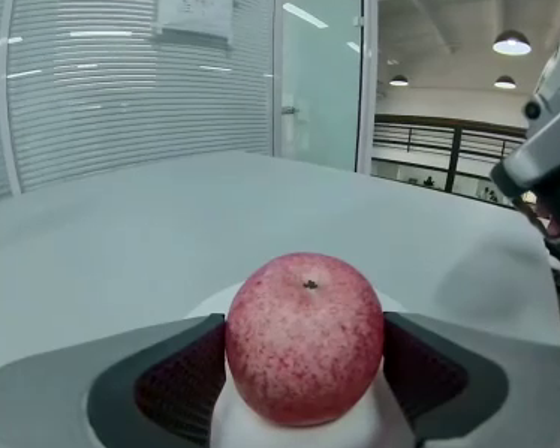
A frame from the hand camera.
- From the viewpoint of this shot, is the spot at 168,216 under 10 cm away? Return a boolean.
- False
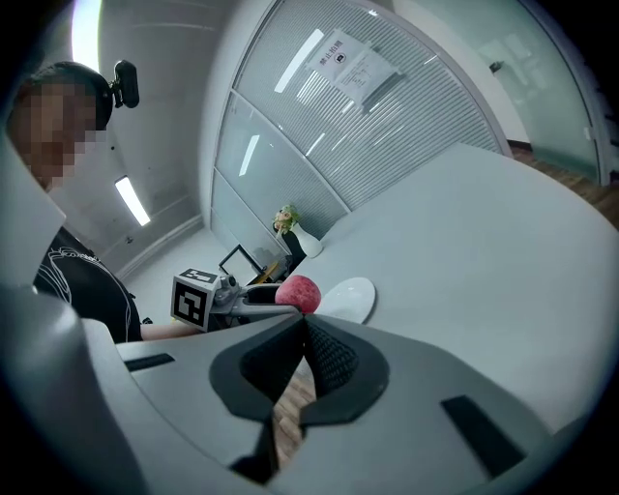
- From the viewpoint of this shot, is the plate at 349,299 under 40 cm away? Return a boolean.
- True
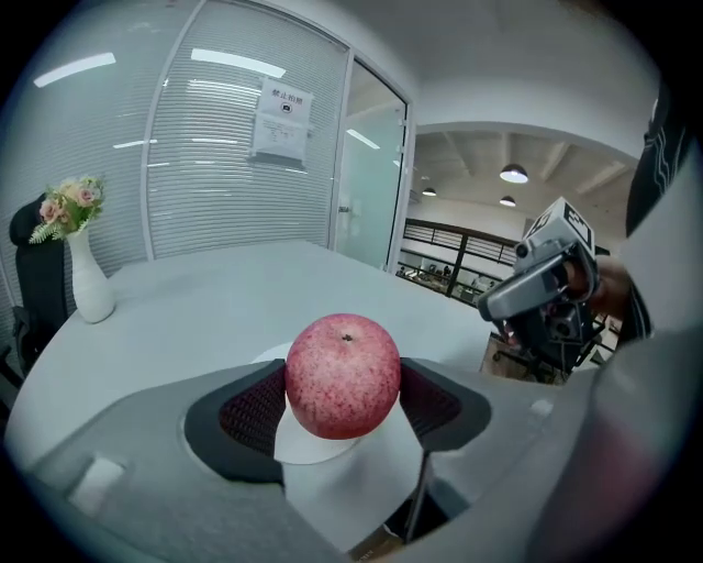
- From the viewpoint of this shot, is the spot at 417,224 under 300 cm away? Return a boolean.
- True
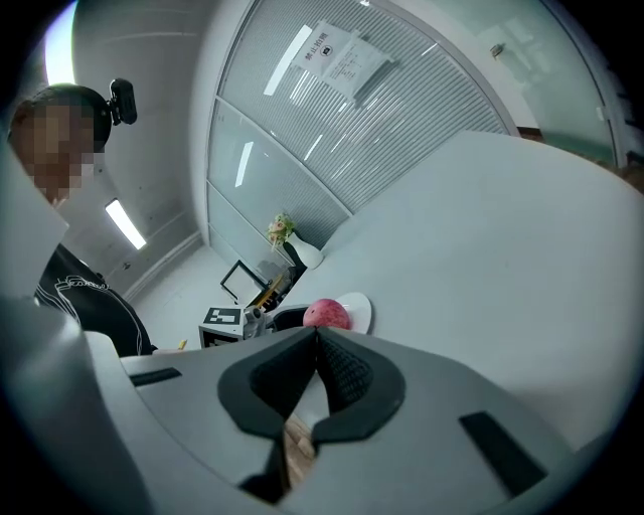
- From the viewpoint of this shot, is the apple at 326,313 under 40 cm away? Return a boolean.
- True
